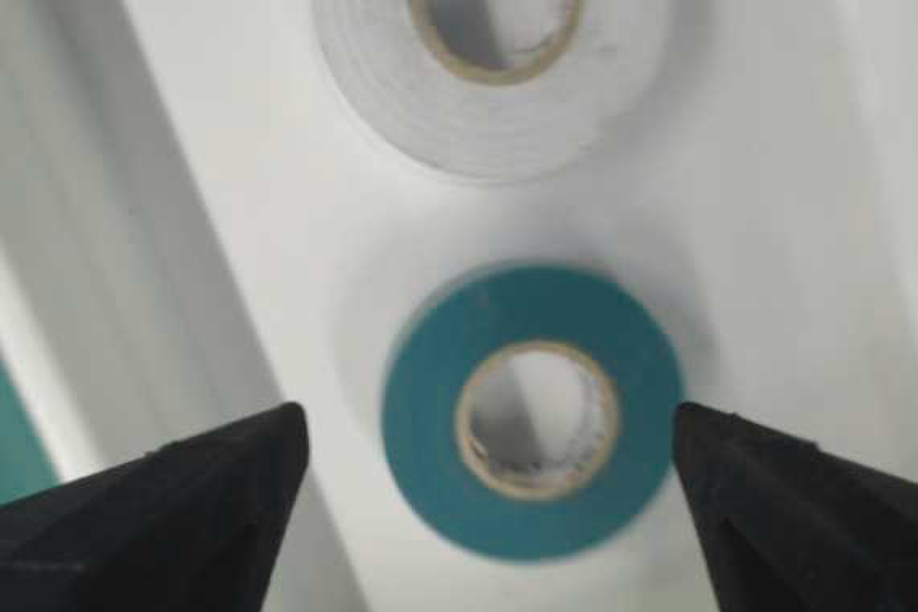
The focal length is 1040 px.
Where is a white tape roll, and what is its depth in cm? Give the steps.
Pixel: (487, 124)
Edge pixels: (341, 90), (645, 90)
Size in the image = 645 - 341 = 304 px
Physical size ≈ 6.4 cm
Distance = focal length * physical size / size in the image = 1040 * 6.4 / 304 = 21.9 cm
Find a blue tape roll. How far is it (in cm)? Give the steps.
Pixel: (526, 304)
Edge pixels: (500, 558), (559, 266)
Size in the image = sqrt((559 - 500)^2 + (558 - 266)^2) = 298 px
Physical size ≈ 6.8 cm
Distance = focal length * physical size / size in the image = 1040 * 6.8 / 298 = 23.7 cm
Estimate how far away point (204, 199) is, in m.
0.231
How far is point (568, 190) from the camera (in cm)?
24.2
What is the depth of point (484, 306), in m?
0.227
